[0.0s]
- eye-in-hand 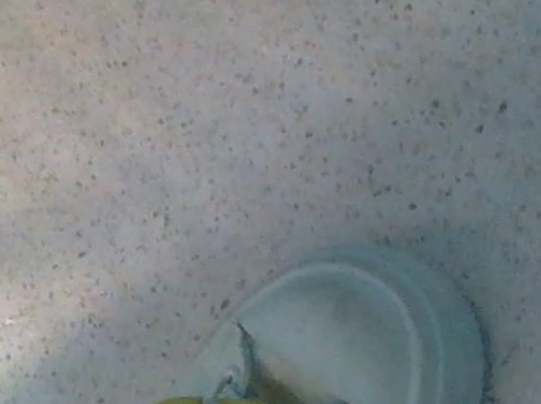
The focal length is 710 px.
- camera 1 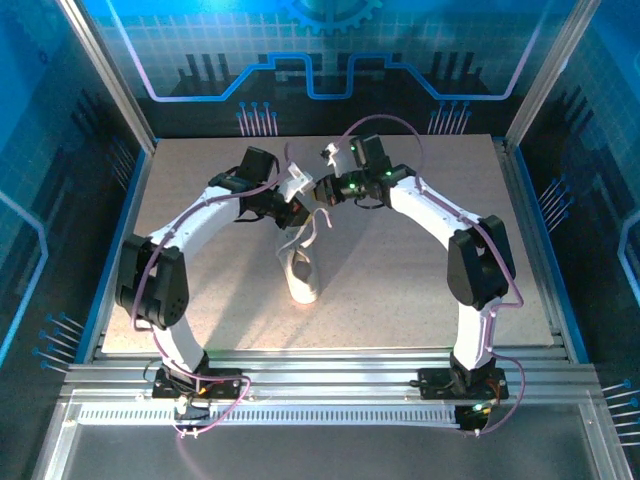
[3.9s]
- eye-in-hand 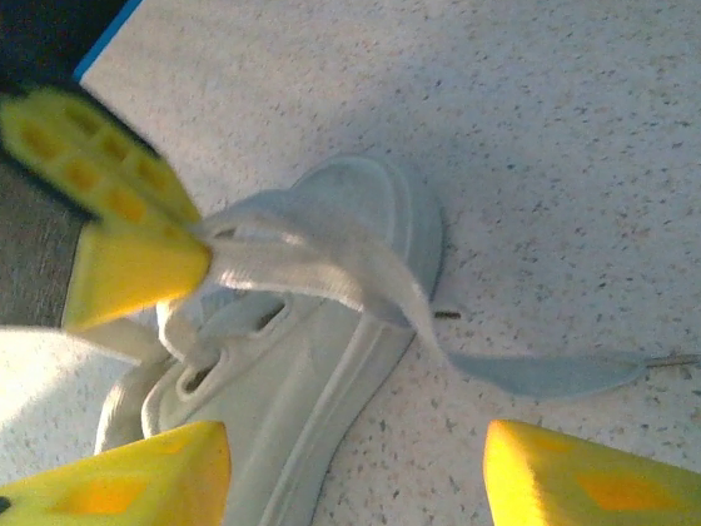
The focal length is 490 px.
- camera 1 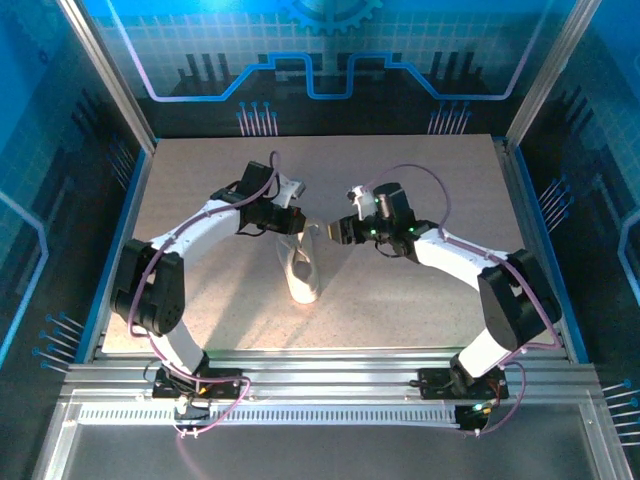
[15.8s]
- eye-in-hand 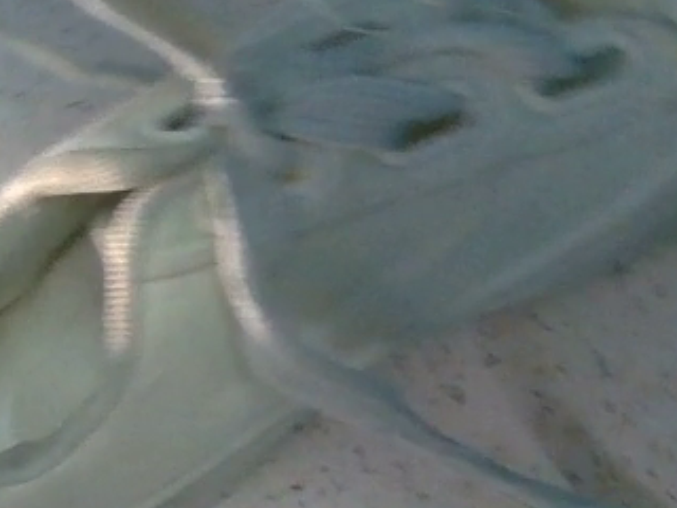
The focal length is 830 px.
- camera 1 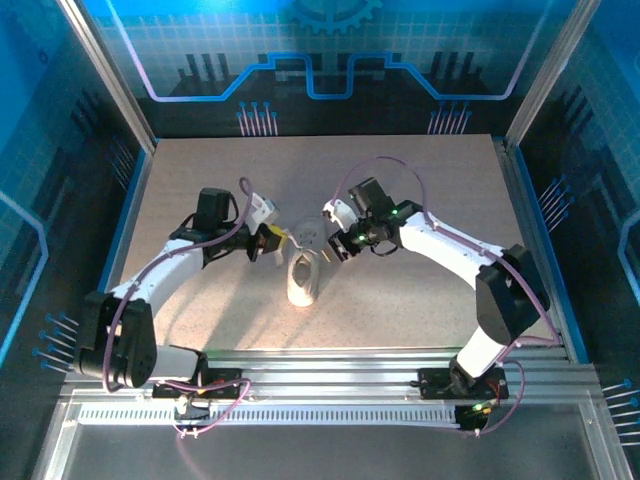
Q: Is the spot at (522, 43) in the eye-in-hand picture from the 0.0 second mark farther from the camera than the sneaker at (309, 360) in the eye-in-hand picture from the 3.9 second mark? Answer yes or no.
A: Yes.
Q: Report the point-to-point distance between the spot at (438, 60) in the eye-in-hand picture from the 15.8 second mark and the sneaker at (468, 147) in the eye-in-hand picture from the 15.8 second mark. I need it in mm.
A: Approx. 17 millimetres.
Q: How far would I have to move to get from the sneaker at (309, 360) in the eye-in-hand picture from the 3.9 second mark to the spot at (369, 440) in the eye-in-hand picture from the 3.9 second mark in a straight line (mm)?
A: Approx. 57 millimetres.
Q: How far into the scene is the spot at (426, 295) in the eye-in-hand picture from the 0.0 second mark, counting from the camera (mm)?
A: Approx. 235 millimetres.
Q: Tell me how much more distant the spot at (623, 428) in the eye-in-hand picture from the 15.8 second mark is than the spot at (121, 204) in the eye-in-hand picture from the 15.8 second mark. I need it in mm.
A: Approx. 47 millimetres.
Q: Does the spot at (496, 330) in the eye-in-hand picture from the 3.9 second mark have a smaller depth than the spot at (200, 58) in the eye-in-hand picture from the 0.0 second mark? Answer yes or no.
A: Yes.
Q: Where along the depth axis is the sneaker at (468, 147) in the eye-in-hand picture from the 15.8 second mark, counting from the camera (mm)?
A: Approx. 156 millimetres.
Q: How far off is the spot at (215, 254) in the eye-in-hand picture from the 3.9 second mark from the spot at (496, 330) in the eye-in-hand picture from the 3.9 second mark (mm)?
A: Approx. 135 millimetres.
